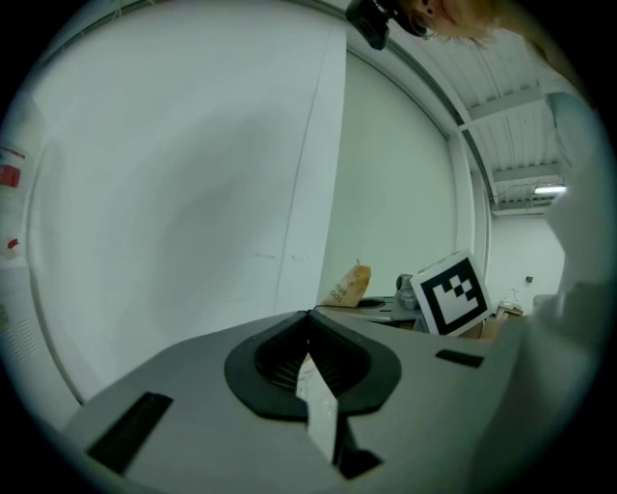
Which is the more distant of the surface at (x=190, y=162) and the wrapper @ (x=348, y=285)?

surface at (x=190, y=162)

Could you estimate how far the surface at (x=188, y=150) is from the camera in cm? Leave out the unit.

21.1

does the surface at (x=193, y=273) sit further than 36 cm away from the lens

No

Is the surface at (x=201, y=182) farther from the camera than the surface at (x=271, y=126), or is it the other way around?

surface at (x=271, y=126)

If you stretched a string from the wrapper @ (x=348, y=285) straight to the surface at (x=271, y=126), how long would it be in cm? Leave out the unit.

35.7

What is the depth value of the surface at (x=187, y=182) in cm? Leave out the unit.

21.8

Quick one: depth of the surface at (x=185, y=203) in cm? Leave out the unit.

22.0

